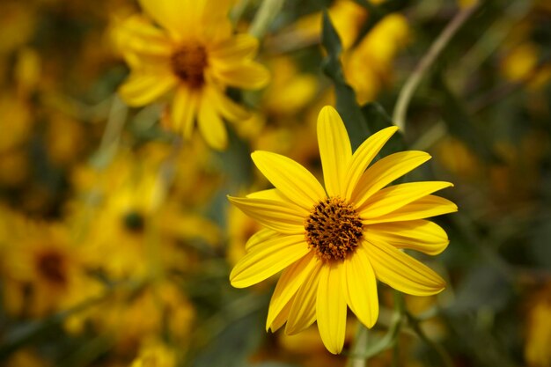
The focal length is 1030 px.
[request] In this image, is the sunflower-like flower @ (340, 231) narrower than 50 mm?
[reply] no
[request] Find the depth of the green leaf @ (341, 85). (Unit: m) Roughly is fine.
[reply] It's roughly 0.37 m from the lens.
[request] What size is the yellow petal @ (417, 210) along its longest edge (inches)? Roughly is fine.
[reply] It's 1 in long.
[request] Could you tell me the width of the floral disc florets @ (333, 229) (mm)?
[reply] Somewhere near 19 mm.
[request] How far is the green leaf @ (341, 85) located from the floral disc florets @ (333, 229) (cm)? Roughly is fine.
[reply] 6 cm or so.
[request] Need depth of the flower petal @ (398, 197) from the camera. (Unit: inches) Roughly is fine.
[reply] 13 in, roughly.
